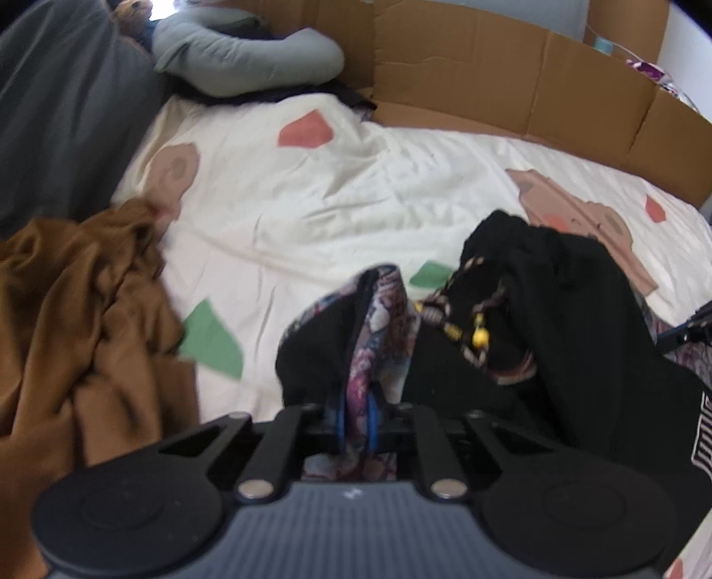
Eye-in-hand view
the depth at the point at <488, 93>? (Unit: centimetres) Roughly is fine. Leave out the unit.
45
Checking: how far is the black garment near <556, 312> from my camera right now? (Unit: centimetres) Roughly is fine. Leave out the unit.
20
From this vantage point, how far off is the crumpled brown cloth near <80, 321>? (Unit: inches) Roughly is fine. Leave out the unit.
8
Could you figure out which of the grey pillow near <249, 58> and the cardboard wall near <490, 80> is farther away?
cardboard wall
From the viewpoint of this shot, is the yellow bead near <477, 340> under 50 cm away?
yep
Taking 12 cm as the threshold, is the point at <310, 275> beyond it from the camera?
yep
